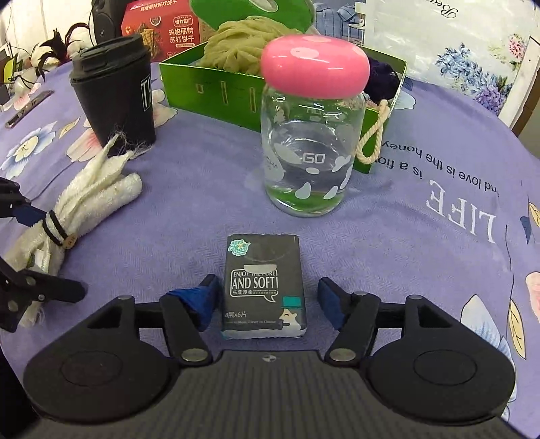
> Jaw opening for the tissue pack? (Unit: cm) Just the number.
4.4
> Which of these two is further from the camera: the tissue pack, the green box?
green box
> Calculate the distance from the tissue pack seen at (264, 286) to the green box seen at (215, 91). (Unit: cm) Just the number.
21.7
